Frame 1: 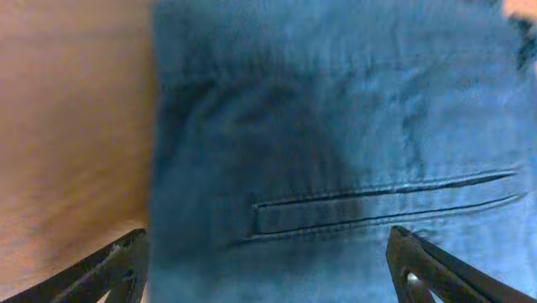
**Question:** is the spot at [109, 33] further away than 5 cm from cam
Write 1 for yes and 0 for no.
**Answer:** 1

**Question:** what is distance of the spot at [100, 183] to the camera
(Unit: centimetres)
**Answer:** It's about 10.7 cm away.

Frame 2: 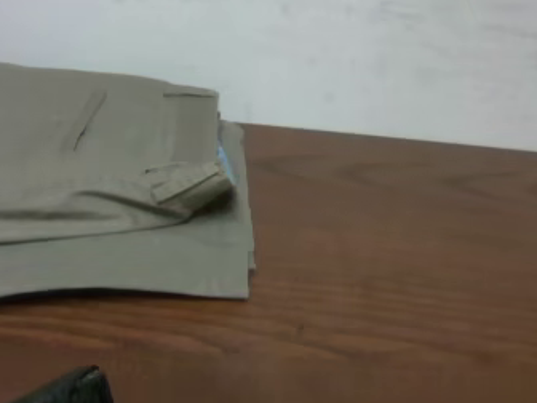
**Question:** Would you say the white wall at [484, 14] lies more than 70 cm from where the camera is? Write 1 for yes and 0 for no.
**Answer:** 0

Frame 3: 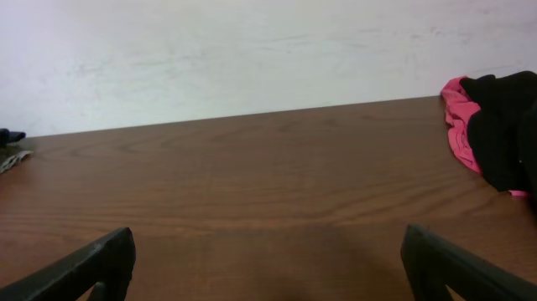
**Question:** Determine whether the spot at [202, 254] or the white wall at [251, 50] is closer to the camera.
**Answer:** The spot at [202, 254] is closest.

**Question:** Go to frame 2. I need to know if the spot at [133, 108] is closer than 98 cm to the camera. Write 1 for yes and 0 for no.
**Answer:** 1

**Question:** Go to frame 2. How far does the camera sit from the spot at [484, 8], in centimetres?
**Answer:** The camera is 51.7 cm from the spot at [484, 8].

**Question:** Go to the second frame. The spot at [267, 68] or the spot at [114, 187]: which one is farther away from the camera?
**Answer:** the spot at [267, 68]

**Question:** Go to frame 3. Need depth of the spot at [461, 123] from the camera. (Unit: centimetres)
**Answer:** About 40.2 cm from the camera.

